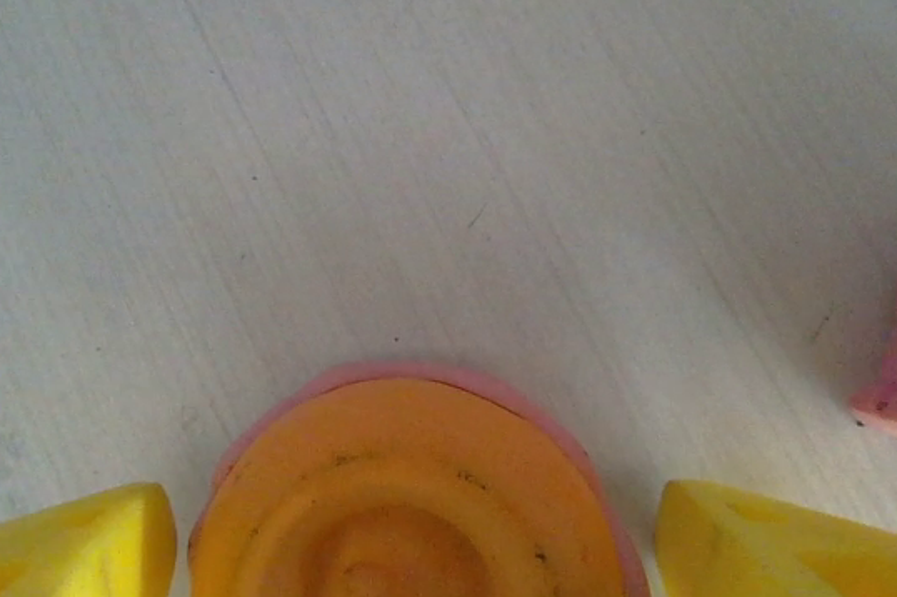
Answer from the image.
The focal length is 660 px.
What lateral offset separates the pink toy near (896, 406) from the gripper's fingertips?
Around 2.4 inches to the right.

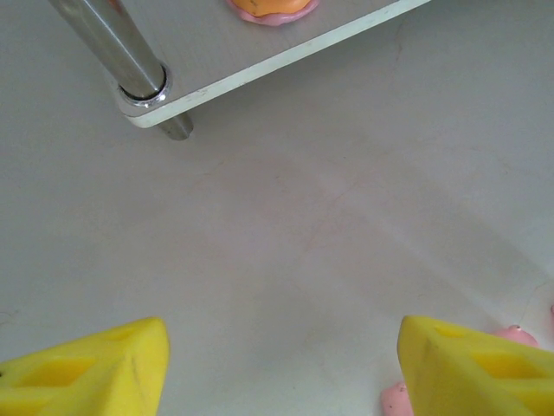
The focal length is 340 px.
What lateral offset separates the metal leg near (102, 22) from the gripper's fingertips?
Around 2.9 inches to the left.

